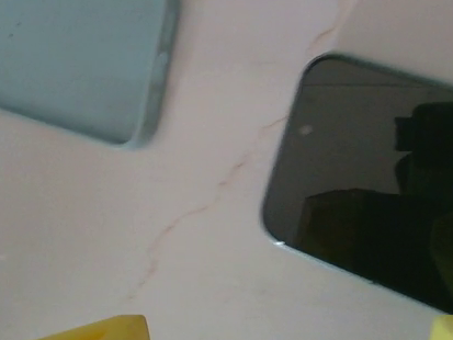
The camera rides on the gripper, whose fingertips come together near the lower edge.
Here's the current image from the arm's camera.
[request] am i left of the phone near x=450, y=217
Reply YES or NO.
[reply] YES.
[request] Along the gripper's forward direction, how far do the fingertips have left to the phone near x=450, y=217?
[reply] 0.05m.
